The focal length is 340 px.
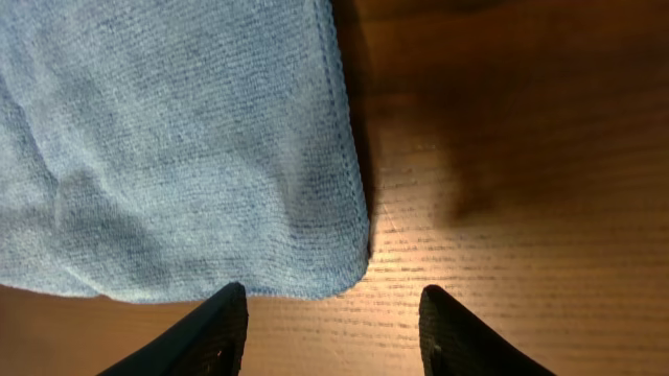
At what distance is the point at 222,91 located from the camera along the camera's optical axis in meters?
0.117

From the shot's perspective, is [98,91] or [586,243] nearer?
[586,243]

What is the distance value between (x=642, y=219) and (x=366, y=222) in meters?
0.077

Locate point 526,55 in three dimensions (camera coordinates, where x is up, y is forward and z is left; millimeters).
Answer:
(34, 88, -51)

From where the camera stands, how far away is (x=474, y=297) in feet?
0.382

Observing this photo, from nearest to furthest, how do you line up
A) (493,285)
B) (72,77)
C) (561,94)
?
(561,94) < (493,285) < (72,77)

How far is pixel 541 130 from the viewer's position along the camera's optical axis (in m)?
0.093

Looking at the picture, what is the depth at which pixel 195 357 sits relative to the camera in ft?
0.227

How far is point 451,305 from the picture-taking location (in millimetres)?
79

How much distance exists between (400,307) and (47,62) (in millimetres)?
171

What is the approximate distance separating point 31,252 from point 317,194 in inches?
6.00

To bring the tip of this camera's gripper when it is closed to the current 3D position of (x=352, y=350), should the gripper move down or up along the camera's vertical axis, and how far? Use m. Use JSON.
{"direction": "down", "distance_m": 0.035}

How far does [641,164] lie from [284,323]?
0.448 feet

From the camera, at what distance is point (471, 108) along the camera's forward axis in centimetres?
9.6

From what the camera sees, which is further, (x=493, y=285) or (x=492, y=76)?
(x=493, y=285)

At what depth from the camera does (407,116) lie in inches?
4.04

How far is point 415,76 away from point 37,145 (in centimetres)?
17.0

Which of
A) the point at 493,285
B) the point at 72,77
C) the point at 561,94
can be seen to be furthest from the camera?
the point at 72,77

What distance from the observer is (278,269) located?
0.129 meters

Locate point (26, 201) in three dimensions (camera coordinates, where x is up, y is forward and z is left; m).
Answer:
(-0.007, 0.164, 0.149)

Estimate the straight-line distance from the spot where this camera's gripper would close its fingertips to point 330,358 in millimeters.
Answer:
68

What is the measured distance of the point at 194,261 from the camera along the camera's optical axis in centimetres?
14.5

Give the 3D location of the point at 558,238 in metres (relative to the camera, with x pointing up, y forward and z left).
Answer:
(-0.016, 0.101, -0.068)

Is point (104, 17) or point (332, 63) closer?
point (332, 63)

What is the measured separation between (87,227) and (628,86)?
201mm

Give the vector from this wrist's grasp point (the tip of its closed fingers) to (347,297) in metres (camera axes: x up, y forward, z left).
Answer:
(-0.009, 0.039, -0.007)

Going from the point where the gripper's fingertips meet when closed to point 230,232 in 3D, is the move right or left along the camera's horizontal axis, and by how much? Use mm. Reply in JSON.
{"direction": "left", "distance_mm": 40}
